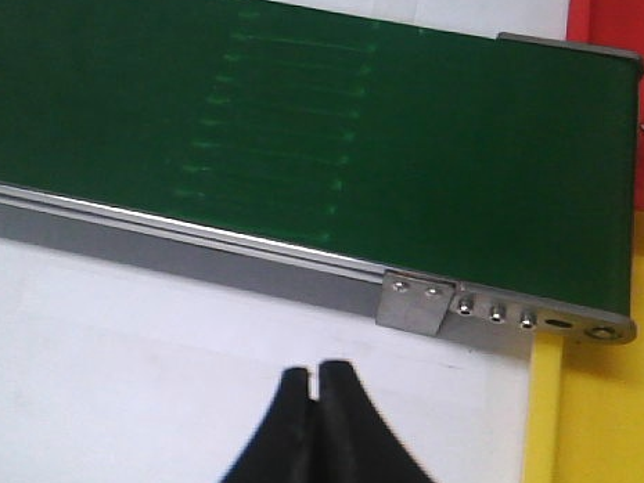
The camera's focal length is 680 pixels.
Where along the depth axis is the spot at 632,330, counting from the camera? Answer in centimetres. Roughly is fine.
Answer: About 30 centimetres from the camera.
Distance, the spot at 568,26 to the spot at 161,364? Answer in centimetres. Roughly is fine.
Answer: Approximately 32 centimetres.
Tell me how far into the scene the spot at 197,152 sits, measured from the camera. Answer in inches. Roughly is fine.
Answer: 14 inches from the camera.
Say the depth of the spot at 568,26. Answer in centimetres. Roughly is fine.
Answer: Close to 43 centimetres.
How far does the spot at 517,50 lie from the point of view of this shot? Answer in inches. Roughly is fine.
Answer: 15 inches from the camera.
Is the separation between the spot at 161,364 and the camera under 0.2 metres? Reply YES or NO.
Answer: NO
